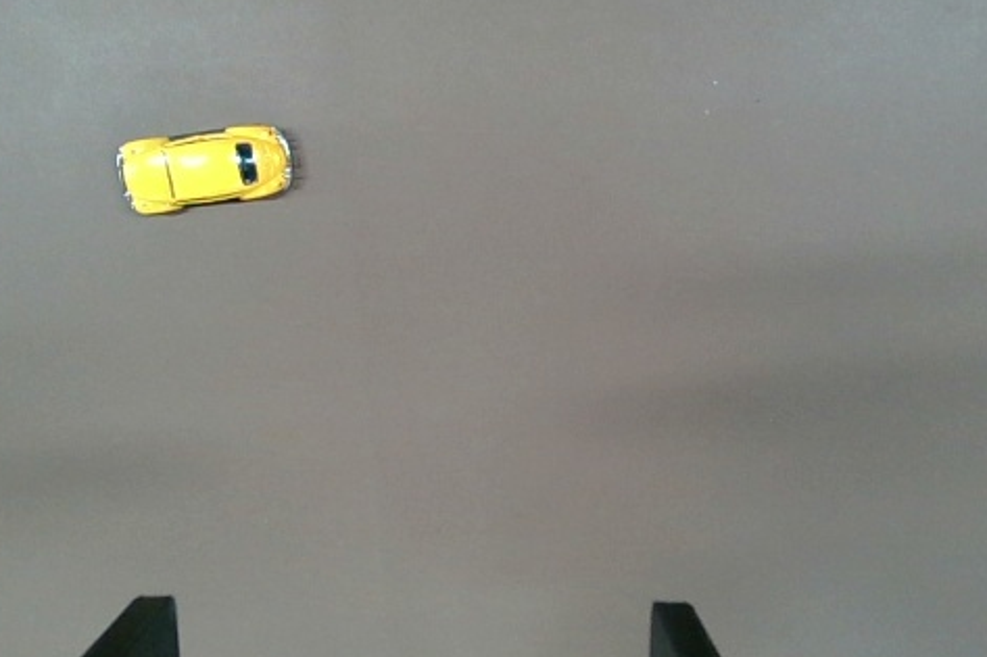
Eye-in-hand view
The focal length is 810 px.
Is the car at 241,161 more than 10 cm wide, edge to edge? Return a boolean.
False
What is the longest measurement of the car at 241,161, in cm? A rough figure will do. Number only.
11
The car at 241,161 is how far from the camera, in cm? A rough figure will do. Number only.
50
